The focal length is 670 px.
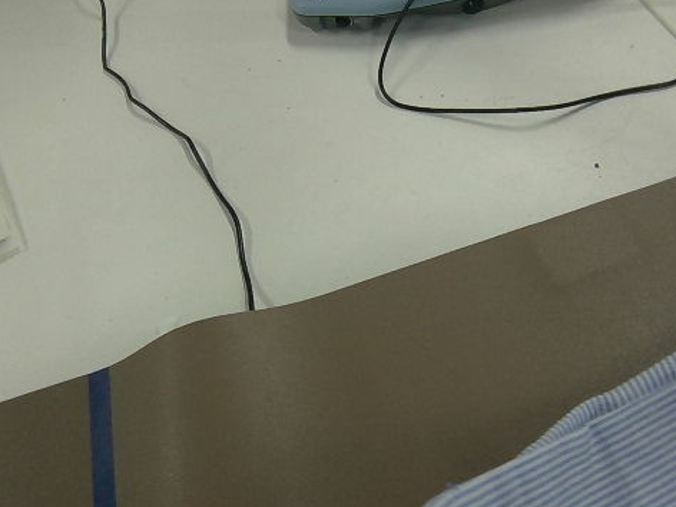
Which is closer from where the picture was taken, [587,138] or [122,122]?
[587,138]

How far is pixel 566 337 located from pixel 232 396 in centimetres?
13.8

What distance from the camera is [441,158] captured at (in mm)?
474

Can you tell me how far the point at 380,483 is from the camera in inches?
9.62

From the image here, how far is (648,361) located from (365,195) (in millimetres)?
251

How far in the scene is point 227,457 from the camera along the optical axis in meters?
0.262

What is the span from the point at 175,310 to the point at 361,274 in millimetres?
126

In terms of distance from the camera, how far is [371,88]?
52.8cm

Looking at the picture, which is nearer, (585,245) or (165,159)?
(585,245)

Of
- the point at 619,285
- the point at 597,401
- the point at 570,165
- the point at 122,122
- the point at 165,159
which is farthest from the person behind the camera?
the point at 122,122

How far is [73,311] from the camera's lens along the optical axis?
1.494 ft

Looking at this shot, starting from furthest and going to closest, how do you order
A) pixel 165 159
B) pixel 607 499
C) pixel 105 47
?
pixel 105 47 → pixel 165 159 → pixel 607 499

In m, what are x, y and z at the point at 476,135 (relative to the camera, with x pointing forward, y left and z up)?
(0.480, -0.099, 0.085)

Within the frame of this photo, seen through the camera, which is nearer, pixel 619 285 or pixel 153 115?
pixel 619 285

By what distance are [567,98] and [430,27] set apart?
137mm

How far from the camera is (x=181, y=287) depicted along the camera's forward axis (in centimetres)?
45.1

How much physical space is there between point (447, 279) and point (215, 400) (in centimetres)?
11.1

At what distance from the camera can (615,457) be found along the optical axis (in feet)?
0.705

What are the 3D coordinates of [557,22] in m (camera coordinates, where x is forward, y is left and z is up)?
(0.530, -0.174, 0.183)

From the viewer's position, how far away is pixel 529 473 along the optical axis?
0.677 ft

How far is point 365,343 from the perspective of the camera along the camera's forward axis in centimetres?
27.9

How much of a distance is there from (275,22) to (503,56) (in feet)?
0.681

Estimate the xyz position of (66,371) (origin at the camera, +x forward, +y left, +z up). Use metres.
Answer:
(0.428, 0.175, -0.076)
